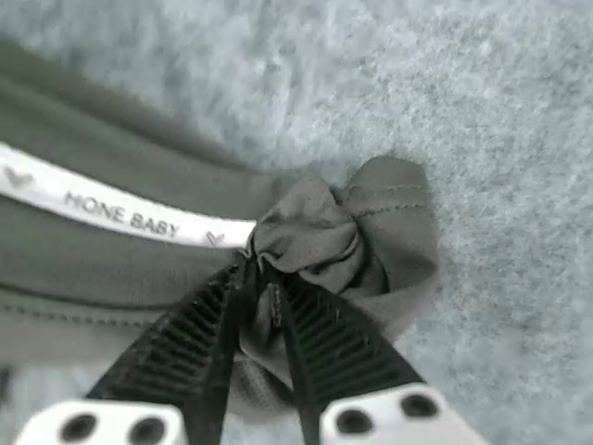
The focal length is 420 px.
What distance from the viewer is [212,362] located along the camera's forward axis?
92mm

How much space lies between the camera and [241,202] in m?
0.120

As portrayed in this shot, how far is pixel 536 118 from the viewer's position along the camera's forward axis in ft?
0.381

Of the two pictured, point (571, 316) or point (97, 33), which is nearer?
point (97, 33)

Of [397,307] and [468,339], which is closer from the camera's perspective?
[397,307]

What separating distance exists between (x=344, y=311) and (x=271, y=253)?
0.093ft

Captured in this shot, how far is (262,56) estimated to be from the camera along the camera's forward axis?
11.2cm

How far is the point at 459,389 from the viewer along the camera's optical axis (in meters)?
0.144

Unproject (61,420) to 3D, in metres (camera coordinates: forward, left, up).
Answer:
(0.071, 0.039, -0.034)

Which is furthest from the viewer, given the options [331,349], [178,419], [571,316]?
[571,316]

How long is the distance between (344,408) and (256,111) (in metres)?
0.078

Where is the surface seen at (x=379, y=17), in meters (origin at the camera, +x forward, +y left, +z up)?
(0.109, -0.023, 0.052)

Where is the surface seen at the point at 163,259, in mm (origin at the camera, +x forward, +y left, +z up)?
(125, 38, -13)

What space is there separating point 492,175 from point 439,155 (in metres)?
0.017

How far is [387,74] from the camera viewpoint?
4.46 inches

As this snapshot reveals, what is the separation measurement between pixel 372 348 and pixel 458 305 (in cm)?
5.6

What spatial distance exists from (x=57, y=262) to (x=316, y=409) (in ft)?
0.290

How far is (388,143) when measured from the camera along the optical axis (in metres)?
0.119

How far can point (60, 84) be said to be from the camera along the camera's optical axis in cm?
11.2

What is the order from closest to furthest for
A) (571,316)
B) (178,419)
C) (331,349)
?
(178,419), (331,349), (571,316)

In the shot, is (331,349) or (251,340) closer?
(331,349)

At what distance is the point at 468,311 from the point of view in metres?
0.135
